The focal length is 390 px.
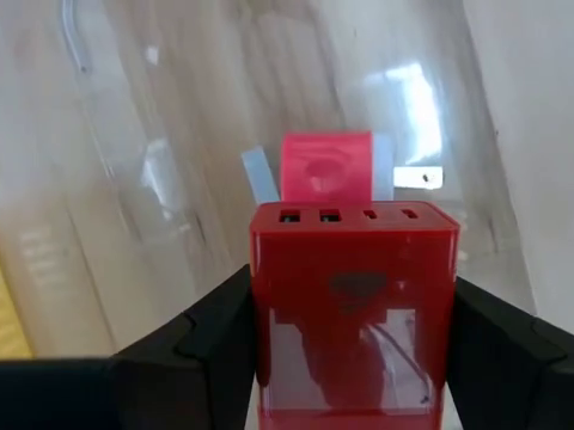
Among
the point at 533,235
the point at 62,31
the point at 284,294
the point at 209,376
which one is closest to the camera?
the point at 209,376

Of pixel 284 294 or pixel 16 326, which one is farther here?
pixel 16 326

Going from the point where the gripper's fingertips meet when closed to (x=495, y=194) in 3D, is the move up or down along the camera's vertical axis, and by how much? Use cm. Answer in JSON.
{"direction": "up", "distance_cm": 2.7}

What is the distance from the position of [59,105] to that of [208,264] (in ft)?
0.294

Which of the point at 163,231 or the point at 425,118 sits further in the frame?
the point at 163,231

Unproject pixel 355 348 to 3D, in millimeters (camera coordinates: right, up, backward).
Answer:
(15, -29, -83)

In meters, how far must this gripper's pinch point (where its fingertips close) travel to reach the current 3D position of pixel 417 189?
0.057

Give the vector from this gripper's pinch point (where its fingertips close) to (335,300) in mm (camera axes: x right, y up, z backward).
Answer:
(-7, 1, 27)

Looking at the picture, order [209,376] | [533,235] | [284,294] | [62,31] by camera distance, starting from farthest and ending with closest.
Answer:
[62,31], [533,235], [284,294], [209,376]

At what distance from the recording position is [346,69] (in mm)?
144

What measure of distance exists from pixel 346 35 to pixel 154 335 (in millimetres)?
124

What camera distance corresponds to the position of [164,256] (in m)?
0.165

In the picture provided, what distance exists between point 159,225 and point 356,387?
0.109 meters

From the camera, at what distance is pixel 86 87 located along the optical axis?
0.162 metres

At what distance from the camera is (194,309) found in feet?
0.254

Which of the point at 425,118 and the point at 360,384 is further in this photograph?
the point at 425,118

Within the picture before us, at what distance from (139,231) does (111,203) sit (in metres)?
0.016

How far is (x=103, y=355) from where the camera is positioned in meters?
0.180

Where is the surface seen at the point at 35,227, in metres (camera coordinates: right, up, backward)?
(-0.108, -0.005, -0.172)

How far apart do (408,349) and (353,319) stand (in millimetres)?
14

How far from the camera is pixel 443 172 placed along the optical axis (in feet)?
0.469

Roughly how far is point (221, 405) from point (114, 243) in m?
0.119

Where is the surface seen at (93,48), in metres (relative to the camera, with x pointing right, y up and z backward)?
(-0.077, 0.067, -0.159)

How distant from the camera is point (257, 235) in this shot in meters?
0.080

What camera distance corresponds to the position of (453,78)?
13.9 centimetres

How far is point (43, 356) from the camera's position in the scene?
0.583 ft

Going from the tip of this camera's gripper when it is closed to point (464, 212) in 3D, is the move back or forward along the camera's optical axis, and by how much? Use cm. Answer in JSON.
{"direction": "forward", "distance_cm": 3.5}
